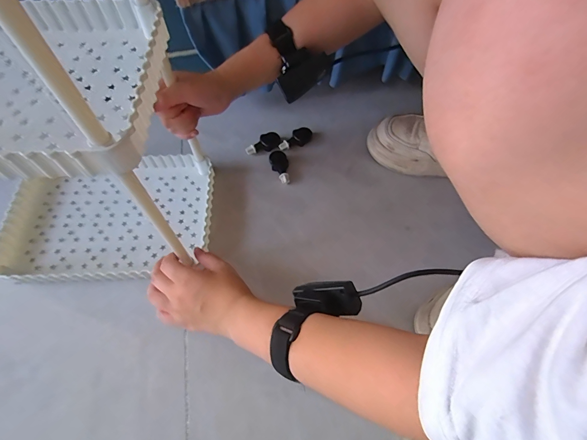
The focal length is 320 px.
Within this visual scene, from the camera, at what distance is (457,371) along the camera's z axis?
172mm

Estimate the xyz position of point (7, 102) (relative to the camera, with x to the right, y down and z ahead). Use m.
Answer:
(-0.260, -0.107, 0.295)

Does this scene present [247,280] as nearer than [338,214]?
Yes

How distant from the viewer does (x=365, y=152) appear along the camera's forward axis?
1.899 feet

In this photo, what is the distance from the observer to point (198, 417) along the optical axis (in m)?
0.380

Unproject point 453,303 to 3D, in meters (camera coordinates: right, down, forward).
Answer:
(0.090, 0.047, 0.183)

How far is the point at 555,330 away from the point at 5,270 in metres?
0.573

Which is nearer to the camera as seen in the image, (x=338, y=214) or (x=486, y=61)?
(x=486, y=61)

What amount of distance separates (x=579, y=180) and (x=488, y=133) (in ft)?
0.107

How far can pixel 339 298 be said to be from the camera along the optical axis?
12.40 inches

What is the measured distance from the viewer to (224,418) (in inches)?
14.99

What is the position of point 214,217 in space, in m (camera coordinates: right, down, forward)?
(-0.123, -0.005, 0.509)

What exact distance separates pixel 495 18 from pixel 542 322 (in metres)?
0.116

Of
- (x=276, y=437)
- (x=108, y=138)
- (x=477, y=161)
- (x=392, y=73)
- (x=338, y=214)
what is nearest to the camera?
(x=477, y=161)

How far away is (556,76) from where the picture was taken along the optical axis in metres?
0.092

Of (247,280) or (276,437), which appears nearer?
(276,437)

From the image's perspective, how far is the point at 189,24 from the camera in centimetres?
45.5

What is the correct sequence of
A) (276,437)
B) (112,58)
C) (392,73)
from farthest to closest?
(392,73) > (276,437) > (112,58)

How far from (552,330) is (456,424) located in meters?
0.076

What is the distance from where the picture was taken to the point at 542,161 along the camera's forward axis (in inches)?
4.36

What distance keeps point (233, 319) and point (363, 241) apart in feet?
0.792

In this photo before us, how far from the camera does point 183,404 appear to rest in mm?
387

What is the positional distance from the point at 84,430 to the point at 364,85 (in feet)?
2.257
